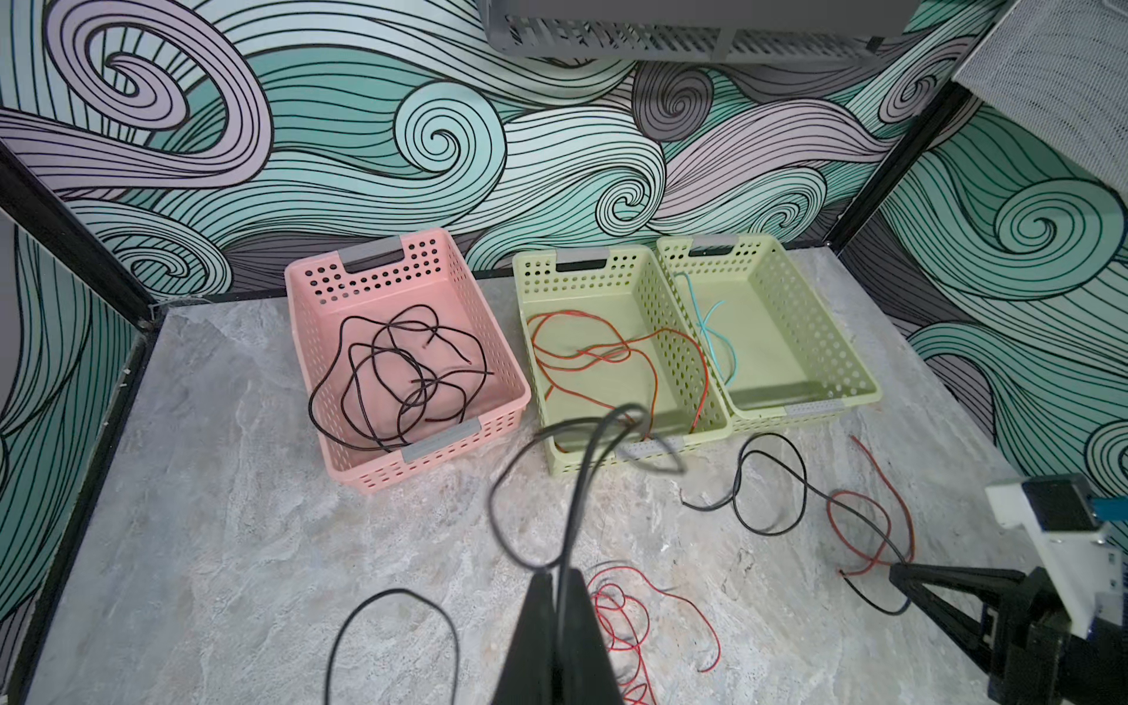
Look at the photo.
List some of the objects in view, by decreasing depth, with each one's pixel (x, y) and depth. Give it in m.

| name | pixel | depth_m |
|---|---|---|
| green plastic basket | [626, 286] | 0.637 |
| green plastic basket | [795, 365] | 0.604 |
| red cable | [621, 351] | 0.580 |
| pink plastic basket | [378, 280] | 0.567 |
| red cable | [609, 600] | 0.412 |

